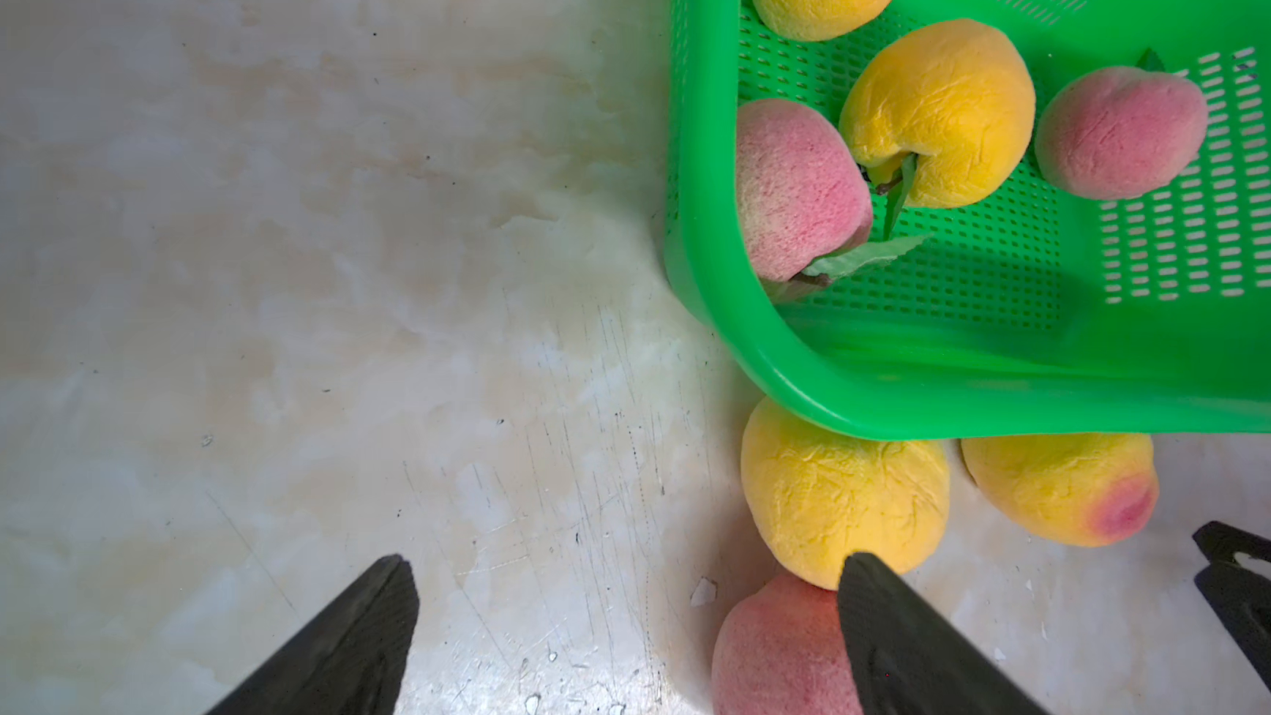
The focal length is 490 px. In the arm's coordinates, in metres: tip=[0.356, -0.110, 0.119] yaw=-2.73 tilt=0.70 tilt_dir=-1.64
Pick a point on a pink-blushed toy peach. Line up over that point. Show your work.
Pink-blushed toy peach: pixel (1120, 134)
Going straight down, the gripper lands at: (524, 483)
Offset right in the image ~ 0.306 m
Offset up in the image ~ 0.161 m
Image right, in the arm's axes = (cos(yaw), sin(yaw)) = (cos(-2.73), sin(-2.73)) = (-0.916, -0.400)
Image up, in the arm's axes = (-sin(yaw), cos(yaw)) = (0.400, -0.916)
Move = offset right * image right + offset up * image up = 0.306 * (-0.916, -0.400) + 0.161 * (0.400, -0.916) = (-0.216, -0.270) m
New position = tip + move = (0.356, -0.110) + (-0.216, -0.270) = (0.140, -0.380) m
Length of the move = sqrt((-0.216)**2 + (-0.270)**2) = 0.346 m
Lined up to begin with (within 0.02 m)? 0.346 >= 0.02, so no
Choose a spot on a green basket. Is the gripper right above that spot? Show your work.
Green basket: pixel (1071, 314)
Going straight down, the gripper lands at: (524, 483)
Offset right in the image ~ 0.349 m
Offset up in the image ~ 0.077 m
Image right, in the arm's axes = (cos(yaw), sin(yaw)) = (cos(-2.73), sin(-2.73)) = (-0.916, -0.400)
Image up, in the arm's axes = (-sin(yaw), cos(yaw)) = (0.400, -0.916)
Move = offset right * image right + offset up * image up = 0.349 * (-0.916, -0.400) + 0.077 * (0.400, -0.916) = (-0.289, -0.210) m
New position = tip + move = (0.356, -0.110) + (-0.289, -0.210) = (0.067, -0.320) m
Length of the move = sqrt((-0.289)**2 + (-0.210)**2) = 0.357 m
Lined up (within 0.02 m)? 0.357 >= 0.02, so no
